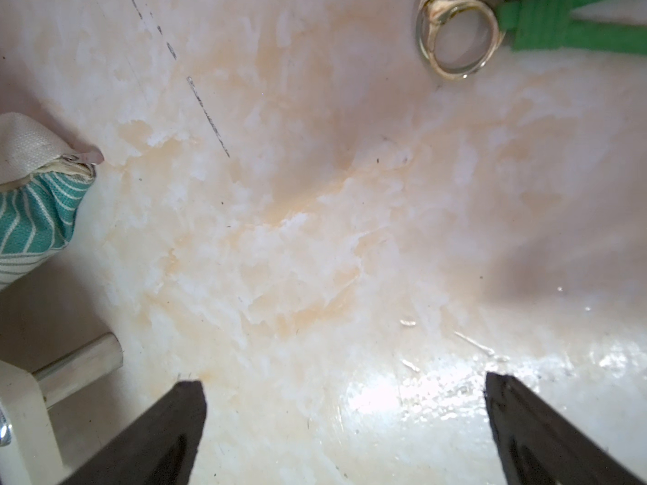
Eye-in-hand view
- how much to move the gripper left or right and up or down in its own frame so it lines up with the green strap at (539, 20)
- 5.8 cm to the right and 9.9 cm up
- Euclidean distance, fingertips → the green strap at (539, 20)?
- 12.4 cm
